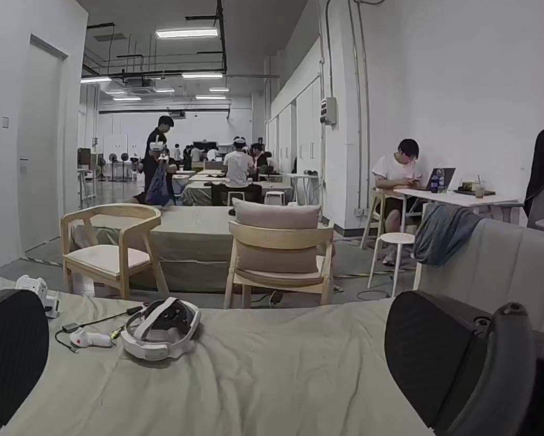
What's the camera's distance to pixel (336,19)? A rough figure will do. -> Looks like 3.5 m.
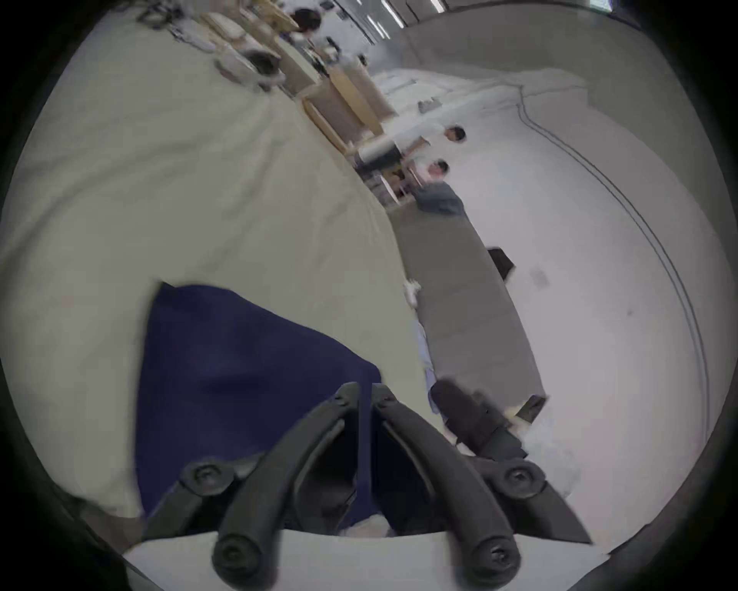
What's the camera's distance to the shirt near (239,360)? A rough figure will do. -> Looks like 0.2 m.
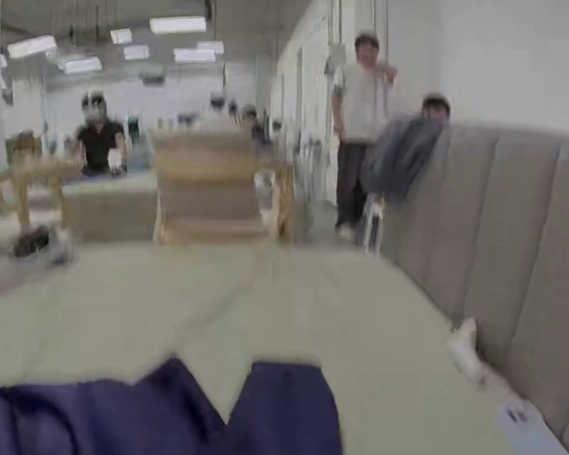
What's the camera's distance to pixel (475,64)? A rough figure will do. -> Looks like 2.6 m.
